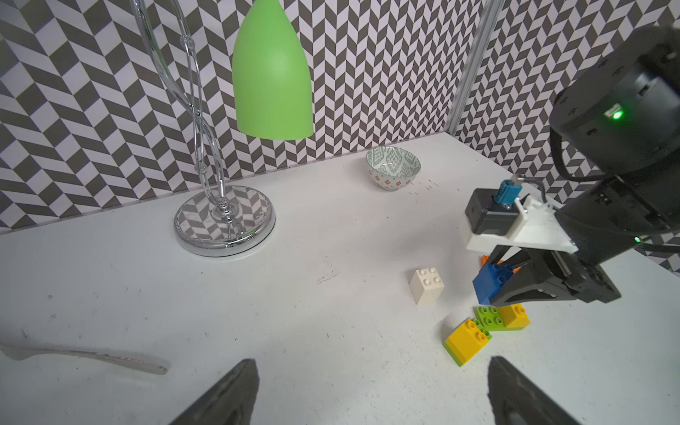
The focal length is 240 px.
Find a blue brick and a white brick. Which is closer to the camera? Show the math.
Blue brick: pixel (487, 284), depth ≈ 28.8 cm
White brick: pixel (427, 285), depth ≈ 31.9 cm
Compare the depths: 28.8 < 31.9
Answer: blue brick
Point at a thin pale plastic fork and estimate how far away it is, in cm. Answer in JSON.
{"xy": [130, 363], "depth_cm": 24.1}
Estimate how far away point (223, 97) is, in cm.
39.5
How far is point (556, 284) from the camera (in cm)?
22.0
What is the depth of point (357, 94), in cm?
53.3
